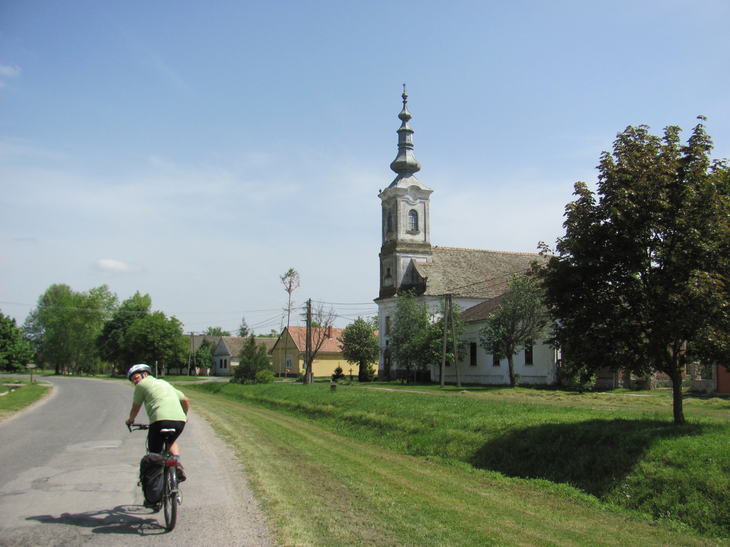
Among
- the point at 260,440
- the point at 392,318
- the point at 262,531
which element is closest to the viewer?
the point at 262,531

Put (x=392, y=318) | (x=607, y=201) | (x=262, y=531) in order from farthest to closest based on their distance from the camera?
(x=392, y=318) → (x=607, y=201) → (x=262, y=531)

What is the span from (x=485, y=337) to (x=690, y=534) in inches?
1265

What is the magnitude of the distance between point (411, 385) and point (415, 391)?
755cm

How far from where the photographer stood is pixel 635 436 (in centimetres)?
975

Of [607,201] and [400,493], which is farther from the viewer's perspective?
[607,201]

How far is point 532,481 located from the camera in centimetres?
982

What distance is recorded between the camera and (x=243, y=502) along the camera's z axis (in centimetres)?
772

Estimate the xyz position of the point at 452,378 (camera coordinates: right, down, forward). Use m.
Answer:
(6.84, 8.19, 44.09)

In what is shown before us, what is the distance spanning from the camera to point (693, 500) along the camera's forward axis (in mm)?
7590

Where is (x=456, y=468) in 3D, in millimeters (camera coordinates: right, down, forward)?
(1849, 3963, 11500)

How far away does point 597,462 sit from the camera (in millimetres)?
9555

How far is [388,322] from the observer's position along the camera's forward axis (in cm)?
4928

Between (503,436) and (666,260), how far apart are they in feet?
16.0

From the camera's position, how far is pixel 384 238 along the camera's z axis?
5197cm

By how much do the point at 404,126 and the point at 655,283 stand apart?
43.9 metres

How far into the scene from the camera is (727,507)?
7.17 m

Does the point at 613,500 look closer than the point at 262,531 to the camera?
No

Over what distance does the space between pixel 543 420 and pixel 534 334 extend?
23060 mm

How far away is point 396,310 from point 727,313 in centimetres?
3575

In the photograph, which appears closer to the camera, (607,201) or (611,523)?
(611,523)

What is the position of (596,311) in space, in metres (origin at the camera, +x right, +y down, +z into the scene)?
(4.48, 0.73, 10.98)

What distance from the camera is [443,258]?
165ft
